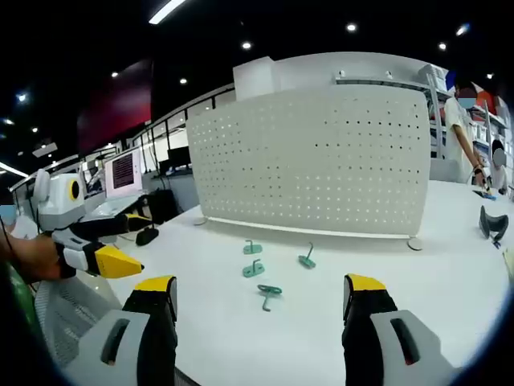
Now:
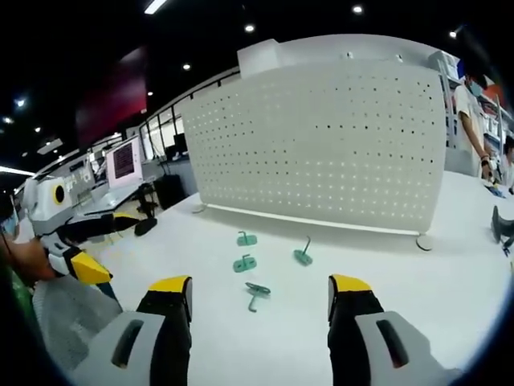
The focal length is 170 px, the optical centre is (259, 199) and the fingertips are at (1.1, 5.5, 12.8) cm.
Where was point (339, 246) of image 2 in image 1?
[338, 251]
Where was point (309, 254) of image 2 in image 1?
[312, 259]
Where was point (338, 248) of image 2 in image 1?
[337, 253]
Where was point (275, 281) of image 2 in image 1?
[284, 284]
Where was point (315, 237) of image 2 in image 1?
[316, 244]
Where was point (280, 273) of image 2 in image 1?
[288, 276]
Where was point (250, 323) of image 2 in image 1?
[264, 323]
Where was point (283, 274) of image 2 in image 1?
[291, 277]
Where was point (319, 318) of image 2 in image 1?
[327, 319]
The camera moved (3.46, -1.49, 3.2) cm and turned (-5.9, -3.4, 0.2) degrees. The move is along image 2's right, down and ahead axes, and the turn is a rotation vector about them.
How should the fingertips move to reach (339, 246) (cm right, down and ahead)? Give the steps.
Match in image 1: (338, 251)
Lens distortion: too large to triangulate
Depth by eye: about 31.5 cm
Right of the camera: about 16.5 cm
Down from the camera: about 9.8 cm
From the fingertips = (right, down, depth) - fingertips = (16.5, 9.8, 31.5) - (1.1, 5.5, 12.8) = (15.4, 4.3, 18.7) cm
Between the fingers? no
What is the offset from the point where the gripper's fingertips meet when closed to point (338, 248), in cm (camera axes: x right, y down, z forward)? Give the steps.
Match in image 1: (337, 253)
Lens distortion: too large to triangulate
Depth by eye: about 30.9 cm
Right of the camera: about 16.0 cm
Down from the camera: about 10.1 cm
From the fingertips = (right, down, depth) - fingertips = (16.0, 10.1, 30.9) - (1.1, 5.5, 12.8) = (14.9, 4.6, 18.1) cm
Between the fingers? no
